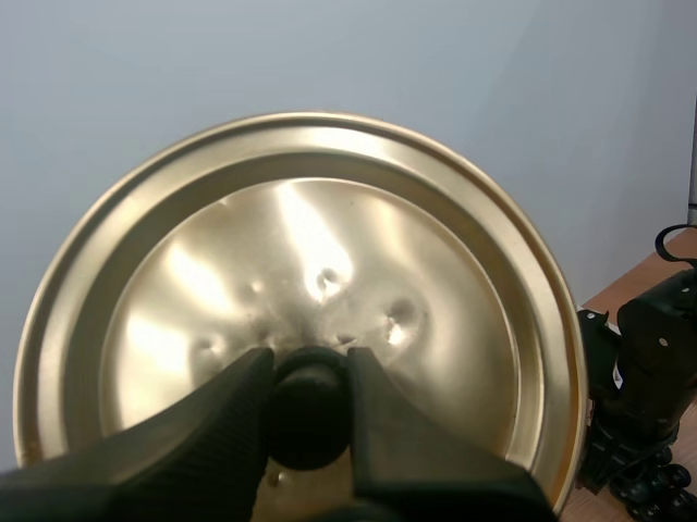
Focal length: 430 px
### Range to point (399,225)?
140 millimetres

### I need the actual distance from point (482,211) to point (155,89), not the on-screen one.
281 millimetres

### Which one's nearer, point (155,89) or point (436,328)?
point (436,328)

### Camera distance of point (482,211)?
133 millimetres

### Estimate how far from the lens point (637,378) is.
331 millimetres

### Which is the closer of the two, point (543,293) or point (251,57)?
point (543,293)

